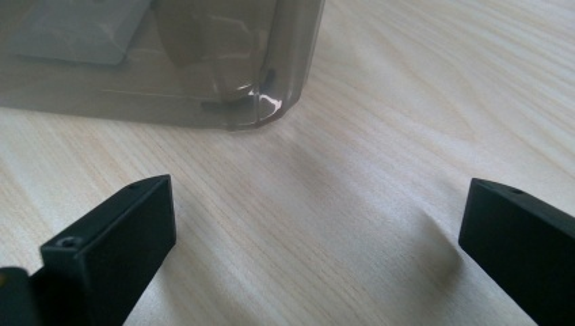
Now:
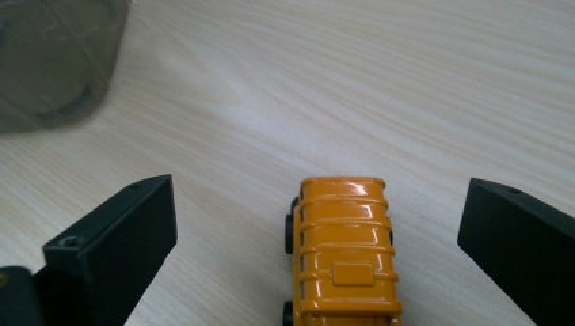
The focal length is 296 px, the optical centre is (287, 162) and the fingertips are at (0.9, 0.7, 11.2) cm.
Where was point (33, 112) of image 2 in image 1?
[199, 99]
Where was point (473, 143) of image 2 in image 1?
out of view
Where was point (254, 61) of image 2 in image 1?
[486, 81]
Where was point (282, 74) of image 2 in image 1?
[528, 107]
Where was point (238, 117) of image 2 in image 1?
[475, 159]
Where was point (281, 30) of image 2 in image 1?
[516, 43]
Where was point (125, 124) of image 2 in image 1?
[320, 138]
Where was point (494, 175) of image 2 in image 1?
out of view
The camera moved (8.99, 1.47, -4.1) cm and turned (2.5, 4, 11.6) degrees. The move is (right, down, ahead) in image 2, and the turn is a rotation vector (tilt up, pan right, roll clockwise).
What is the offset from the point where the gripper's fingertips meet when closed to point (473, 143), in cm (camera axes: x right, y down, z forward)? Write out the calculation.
Match in image 1: out of view, so can't triangulate
Depth ≈ 15.0 cm
Right of the camera ≈ 9.6 cm
Down from the camera ≈ -1.0 cm
Offset = (right, down, depth) - fingertips = (9.6, -1.0, 15.0) - (0.9, 0.7, 11.2) = (8.7, -1.7, 3.8) cm
Between the fingers? no
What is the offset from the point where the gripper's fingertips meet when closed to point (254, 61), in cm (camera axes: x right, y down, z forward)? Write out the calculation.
Match in image 1: (486, 81)
Lens distortion: small
With the camera's turn undone = (486, 81) rotated by (-2.5, -4, -11.6) degrees = (437, 63)
Disparity in x = 437 - 254 = 183 px
Pixels from centre = 437 - 287 = 150 px
Depth = (focal length * move right - pixels from centre * move ahead) / disparity = (296 * 8.99 - 150 * (-4.1)) / 183 = (2661.04 - (-615)) / 183 = 3276.04 / 183 = 17.9 cm
Right of the camera = (x - centre x) * depth / focal length = (254 - 287) * 17.9 / 296 = -2.0 cm
Down from the camera = (y - centre y) * depth / focal length = (61 - 162) * 17.9 / 296 = -6.1 cm
Offset = (right, down, depth) - fingertips = (-2.0, -6.1, 17.9) - (0.9, 0.7, 11.2) = (-2.9, -6.8, 6.7) cm
Between the fingers? no
